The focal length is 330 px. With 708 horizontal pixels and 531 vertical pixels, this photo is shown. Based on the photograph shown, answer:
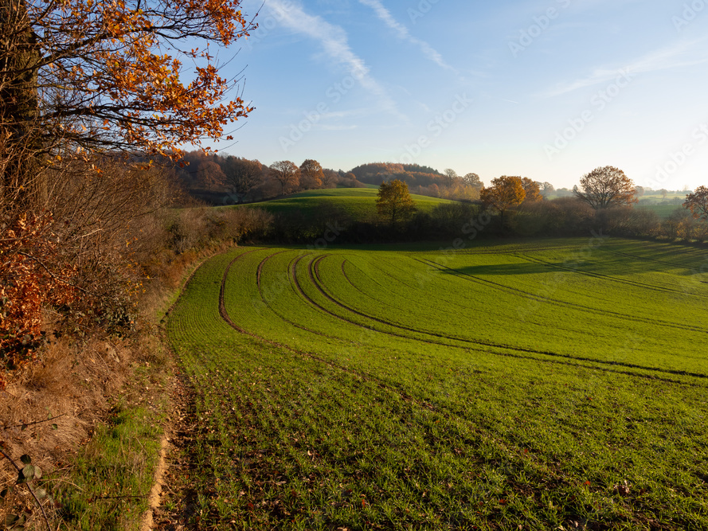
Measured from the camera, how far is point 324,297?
36.1 meters

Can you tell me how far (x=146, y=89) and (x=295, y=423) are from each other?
29.1ft

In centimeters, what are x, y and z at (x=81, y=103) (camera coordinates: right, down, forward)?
(-522, -311, 674)

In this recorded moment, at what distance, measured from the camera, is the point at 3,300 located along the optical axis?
6.20 meters

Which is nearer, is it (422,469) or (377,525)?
(377,525)

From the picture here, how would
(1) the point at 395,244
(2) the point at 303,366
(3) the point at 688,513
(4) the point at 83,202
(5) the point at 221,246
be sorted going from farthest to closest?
(1) the point at 395,244
(5) the point at 221,246
(2) the point at 303,366
(4) the point at 83,202
(3) the point at 688,513

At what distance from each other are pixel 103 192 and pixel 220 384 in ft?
29.5

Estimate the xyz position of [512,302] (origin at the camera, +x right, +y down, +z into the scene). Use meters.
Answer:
(17.10, 3.97, 35.03)

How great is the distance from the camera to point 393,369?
49.1 ft

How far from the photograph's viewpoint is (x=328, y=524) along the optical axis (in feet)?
20.2

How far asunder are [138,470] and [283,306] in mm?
26315

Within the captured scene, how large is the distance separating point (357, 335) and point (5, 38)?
70.6ft

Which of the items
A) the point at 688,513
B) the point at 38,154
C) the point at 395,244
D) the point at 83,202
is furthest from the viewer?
the point at 395,244

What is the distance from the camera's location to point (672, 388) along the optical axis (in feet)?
44.6

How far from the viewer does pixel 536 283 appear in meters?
42.2

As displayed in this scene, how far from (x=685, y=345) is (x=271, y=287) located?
3706 centimetres

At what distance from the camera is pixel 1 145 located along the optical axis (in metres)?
6.02

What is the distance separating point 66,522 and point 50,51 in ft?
26.6

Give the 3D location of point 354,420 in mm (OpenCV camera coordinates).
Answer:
(52, 4600, 9891)

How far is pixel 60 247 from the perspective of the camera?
23.2 ft

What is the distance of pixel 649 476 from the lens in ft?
23.3

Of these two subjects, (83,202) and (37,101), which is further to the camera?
(83,202)
